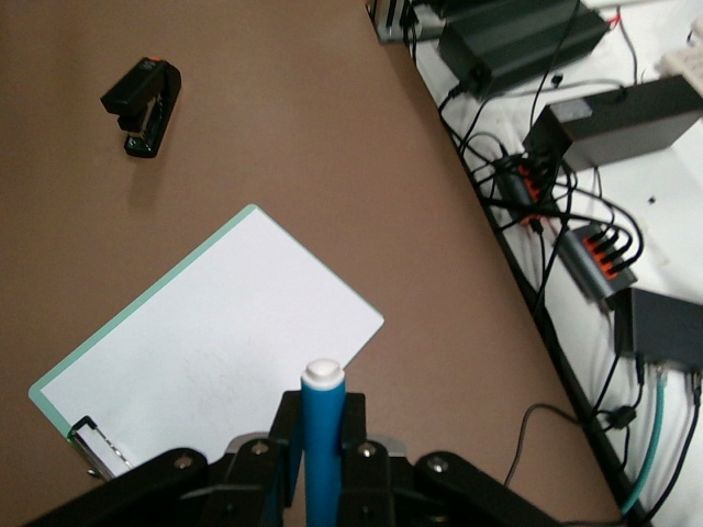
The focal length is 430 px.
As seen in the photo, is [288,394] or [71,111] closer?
[288,394]

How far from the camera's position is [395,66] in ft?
2.12

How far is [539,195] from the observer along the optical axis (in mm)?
526

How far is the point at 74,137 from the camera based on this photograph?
0.54 meters

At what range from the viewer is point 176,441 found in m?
0.42

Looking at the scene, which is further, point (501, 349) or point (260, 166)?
point (260, 166)

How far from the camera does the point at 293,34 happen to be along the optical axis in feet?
2.14

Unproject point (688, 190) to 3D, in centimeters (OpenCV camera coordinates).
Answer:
(49.2, -11.1, 62.1)

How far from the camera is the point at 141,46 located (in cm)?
61.2

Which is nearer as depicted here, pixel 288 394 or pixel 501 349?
pixel 288 394

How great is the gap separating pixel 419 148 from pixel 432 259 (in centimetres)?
16.8

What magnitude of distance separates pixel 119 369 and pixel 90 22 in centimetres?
51.9

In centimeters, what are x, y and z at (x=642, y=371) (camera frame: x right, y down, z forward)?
(33.8, 12.5, 49.5)

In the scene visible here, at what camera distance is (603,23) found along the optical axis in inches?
25.89

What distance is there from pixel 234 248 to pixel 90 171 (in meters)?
0.21

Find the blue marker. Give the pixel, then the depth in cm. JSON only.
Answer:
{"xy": [322, 438], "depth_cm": 14.6}

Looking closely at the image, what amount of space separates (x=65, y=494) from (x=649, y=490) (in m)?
0.59

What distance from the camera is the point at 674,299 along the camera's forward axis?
516 millimetres
